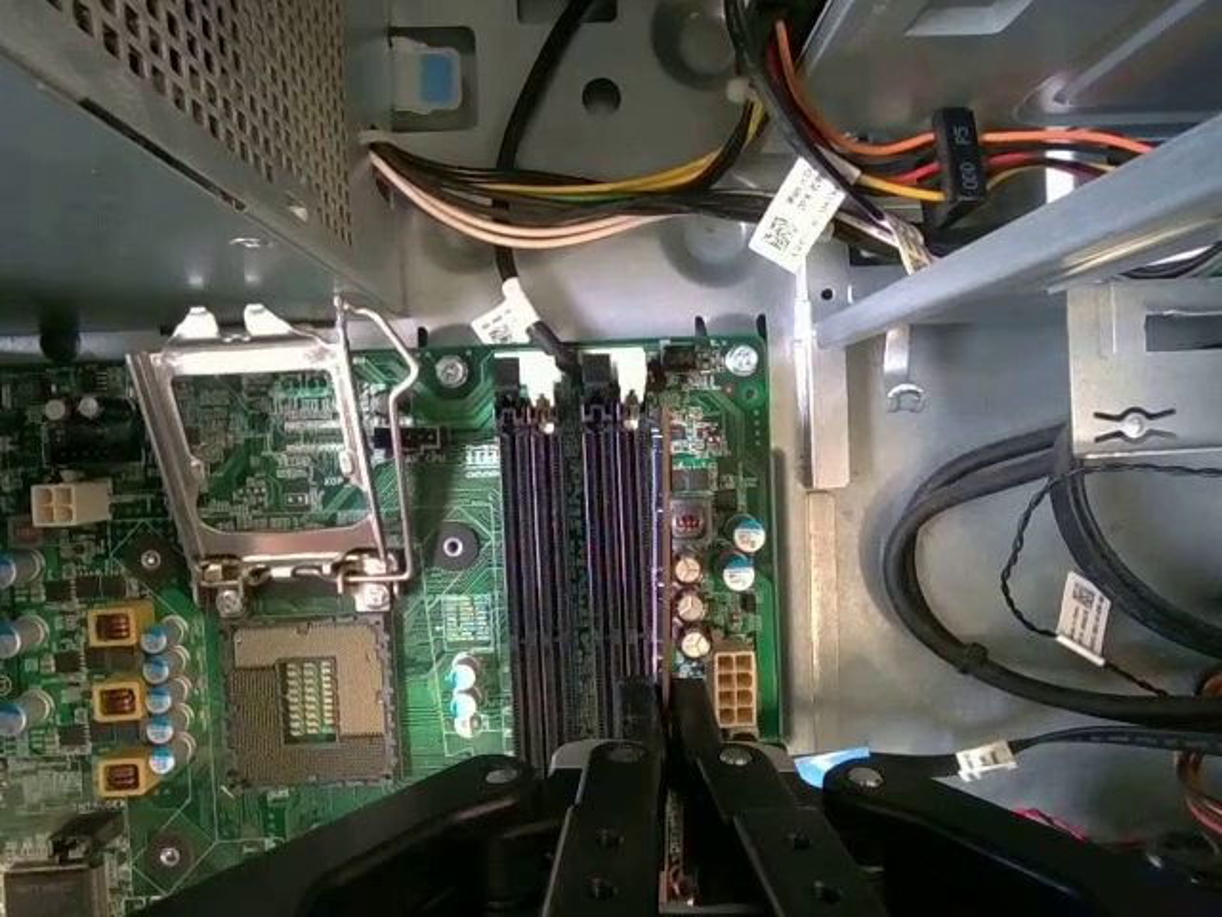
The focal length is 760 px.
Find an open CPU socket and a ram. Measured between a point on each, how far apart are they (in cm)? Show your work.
Open CPU socket: pixel (306, 700), depth ≈ 18.6 cm
Ram: pixel (661, 572), depth ≈ 17.9 cm
Difference in the image plane ≈ 9.4 cm
Depth difference = 18.6 − 17.9 = 0.7 cm
Distance = √(difference in the image plane² + depth difference²) = √(9.4² + 0.7²) = 9.4 cm
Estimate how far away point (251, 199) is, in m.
0.106
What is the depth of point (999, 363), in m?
0.202
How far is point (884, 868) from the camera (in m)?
0.099
